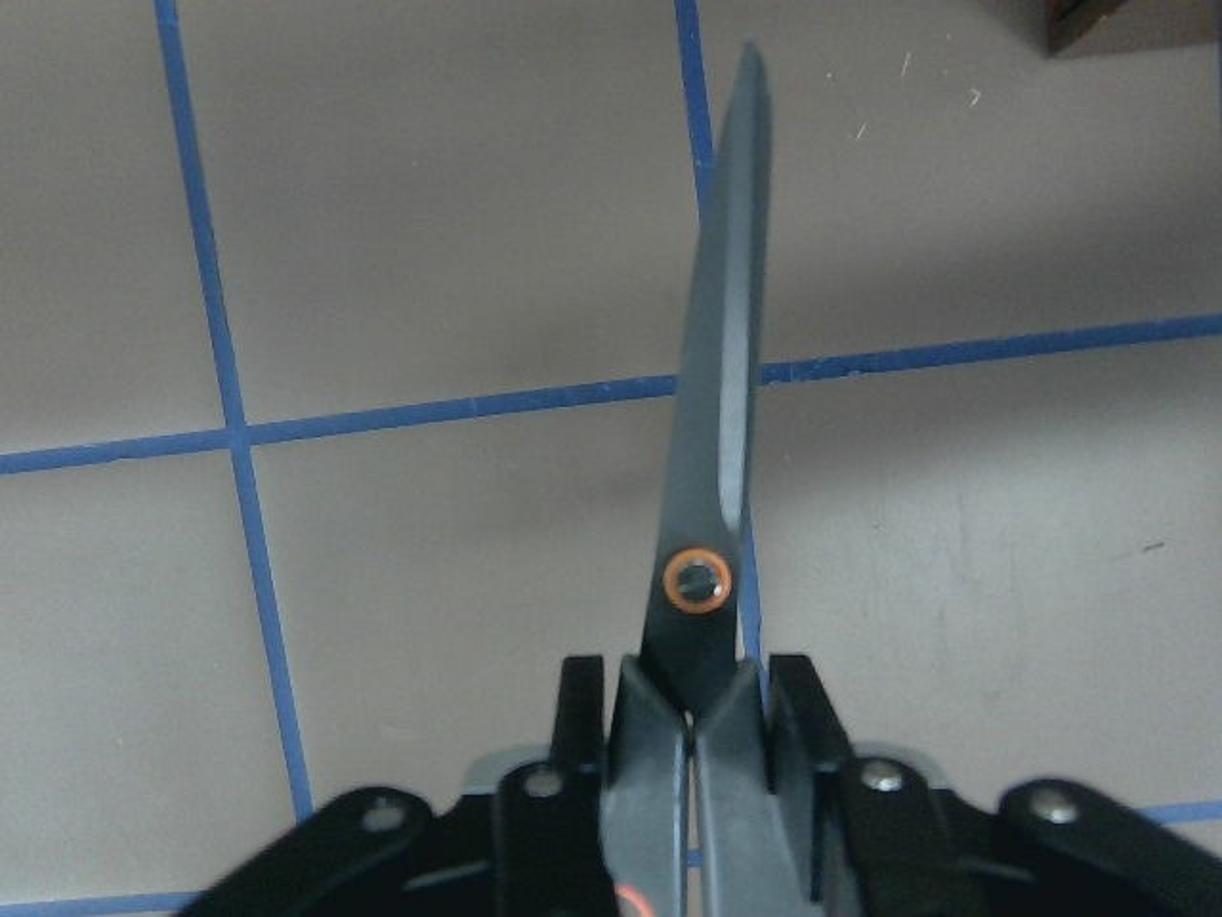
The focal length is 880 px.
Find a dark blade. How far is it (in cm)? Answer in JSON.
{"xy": [684, 648], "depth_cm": 13.8}
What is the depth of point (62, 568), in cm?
44.4
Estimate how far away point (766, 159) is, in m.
0.139
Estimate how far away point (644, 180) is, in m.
0.412
